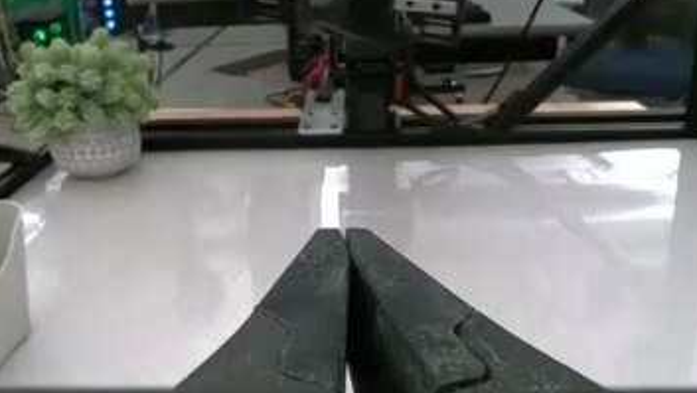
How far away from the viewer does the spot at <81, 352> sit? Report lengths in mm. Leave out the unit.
383
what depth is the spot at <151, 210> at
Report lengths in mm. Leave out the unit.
574
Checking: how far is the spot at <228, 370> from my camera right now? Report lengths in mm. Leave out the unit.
62
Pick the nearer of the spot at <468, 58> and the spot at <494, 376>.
spot at <494, 376>
